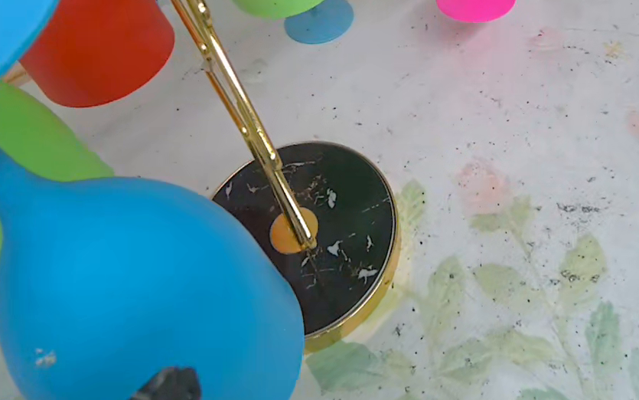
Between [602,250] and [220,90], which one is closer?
[220,90]

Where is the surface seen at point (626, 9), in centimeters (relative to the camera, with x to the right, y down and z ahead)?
(31.7, -18.2, 46.5)

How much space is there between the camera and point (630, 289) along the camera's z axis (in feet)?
1.12

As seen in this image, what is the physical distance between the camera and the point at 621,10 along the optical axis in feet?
1.52

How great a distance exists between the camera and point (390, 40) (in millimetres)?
514

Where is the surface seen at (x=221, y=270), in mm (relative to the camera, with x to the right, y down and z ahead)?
(-29, 19, 181)

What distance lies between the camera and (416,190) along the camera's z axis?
1.380ft

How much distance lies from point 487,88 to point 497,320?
20.2 centimetres

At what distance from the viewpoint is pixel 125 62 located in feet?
1.06

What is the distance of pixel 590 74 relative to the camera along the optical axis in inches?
17.14

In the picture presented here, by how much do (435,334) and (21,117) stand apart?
0.861ft

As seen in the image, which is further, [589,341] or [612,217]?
[612,217]

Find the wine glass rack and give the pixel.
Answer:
[350, 223]

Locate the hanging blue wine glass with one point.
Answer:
[138, 298]

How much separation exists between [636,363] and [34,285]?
12.94 inches

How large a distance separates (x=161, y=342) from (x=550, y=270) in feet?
0.94

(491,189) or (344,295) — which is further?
(491,189)

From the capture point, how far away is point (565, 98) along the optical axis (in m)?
0.43

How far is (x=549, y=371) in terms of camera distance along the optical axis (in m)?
0.33
